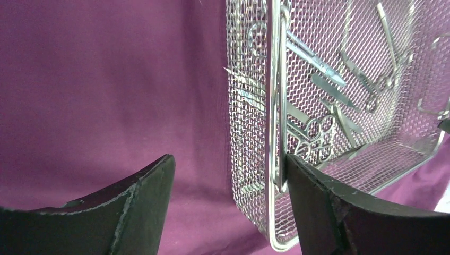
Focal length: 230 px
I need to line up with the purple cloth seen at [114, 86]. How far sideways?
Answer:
7.8 centimeters to the left.
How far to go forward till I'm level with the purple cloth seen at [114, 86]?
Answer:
About 4.1 centimeters.
